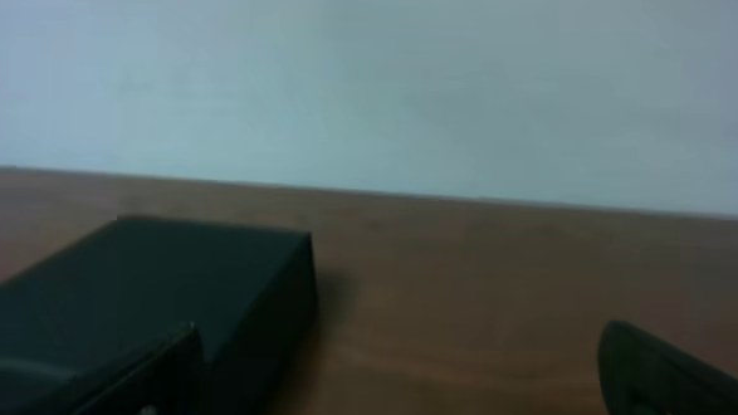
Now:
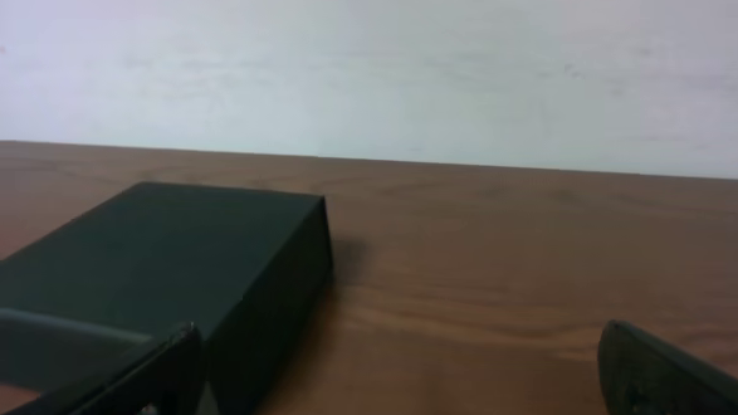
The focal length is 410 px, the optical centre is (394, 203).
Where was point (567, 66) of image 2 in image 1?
[548, 106]
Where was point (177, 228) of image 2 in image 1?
[161, 266]
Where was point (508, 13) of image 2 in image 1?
[491, 55]
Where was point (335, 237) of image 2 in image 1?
[319, 273]
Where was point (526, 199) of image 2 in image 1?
[509, 235]
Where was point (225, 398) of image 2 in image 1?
out of view
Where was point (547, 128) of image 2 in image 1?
[529, 165]
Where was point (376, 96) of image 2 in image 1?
[364, 130]
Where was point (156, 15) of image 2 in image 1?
[148, 48]
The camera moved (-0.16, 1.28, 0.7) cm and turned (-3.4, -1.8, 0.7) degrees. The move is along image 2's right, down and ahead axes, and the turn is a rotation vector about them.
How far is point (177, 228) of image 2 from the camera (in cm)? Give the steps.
Same point in image 1: (161, 266)
Lens distortion: small
With the camera's turn undone = (161, 266) rotated by (3.4, 1.8, -0.7) degrees = (180, 243)
Disparity in y = 243 - 228 = 15 px
Pixels from centre = 243 - 203 = 40 px
Depth = (focal length * move down - pixels from centre * move ahead) / disparity = (410 * 1.28 - 40 * 0.7) / 15 = (524.8 - 28) / 15 = 496.8 / 15 = 33.1 cm
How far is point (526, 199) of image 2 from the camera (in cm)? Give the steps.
Same point in image 1: (509, 235)
Lens distortion: small
With the camera's turn undone = (509, 235) rotated by (3.4, 1.8, -0.7) degrees = (523, 209)
Disparity in y = 209 - 199 = 10 px
Pixels from centre = 209 - 203 = 6 px
Depth = (focal length * move down - pixels from centre * move ahead) / disparity = (410 * 1.28 - 6 * 0.7) / 10 = (524.8 - 4.2) / 10 = 520.6 / 10 = 52.1 cm
